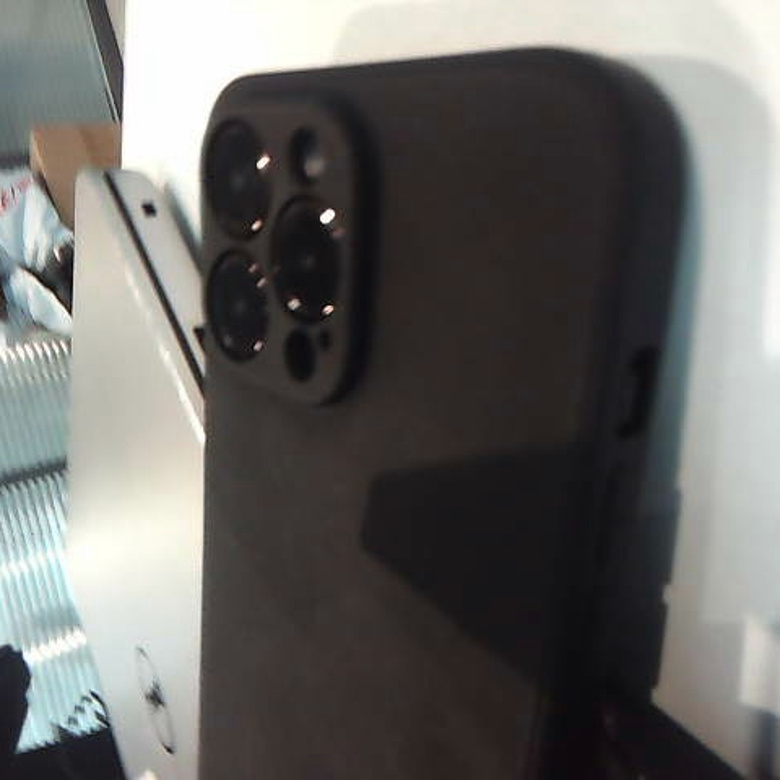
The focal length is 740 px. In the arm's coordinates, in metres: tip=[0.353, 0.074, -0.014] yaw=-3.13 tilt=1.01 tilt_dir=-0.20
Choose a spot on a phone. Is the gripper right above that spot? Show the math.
Phone: at (441, 236)
Spot straight below the gripper: (384, 639)
Error right in the image ≈ 0.003 m
Error up in the image ≈ 0.056 m
Image right, in the arm's axes = (cos(yaw), sin(yaw)) = (cos(-3.13), sin(-3.13)) = (-1.000, -0.012)
Image up, in the arm's axes = (-sin(yaw), cos(yaw)) = (0.012, -1.000)
Move = error right * image right + error up * image up = 0.003 * (-1.000, -0.012) + 0.056 * (0.012, -1.000) = (-0.002, -0.056) m
Goal = tip + move = (0.353, 0.074) + (-0.002, -0.056) = (0.351, 0.018) m
Distance to move = sqrt((-0.002)^2 + (-0.056)^2) = 0.056 m
Lined up (within 0.02 m)? 0.056 >= 0.02, so no
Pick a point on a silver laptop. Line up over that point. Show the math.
Silver laptop: at (137, 364)
Spot straight below the gripper: (384, 639)
Error right in the image ≈ -0.116 m
Error up in the image ≈ 0.005 m
Image right, in the arm's axes = (cos(yaw), sin(yaw)) = (cos(-3.13), sin(-3.13)) = (-1.000, -0.012)
Image up, in the arm's axes = (-sin(yaw), cos(yaw)) = (0.012, -1.000)
Move = error right * image right + error up * image up = -0.116 * (-1.000, -0.012) + 0.005 * (0.012, -1.000) = (0.116, -0.004) m
Goal = tip + move = (0.353, 0.074) + (0.116, -0.004) = (0.469, 0.070) m
Distance to move = sqrt(0.116^2 + (-0.004)^2) = 0.116 m
Lined up before moving (within 0.02 m)? 0.116 >= 0.02, so no
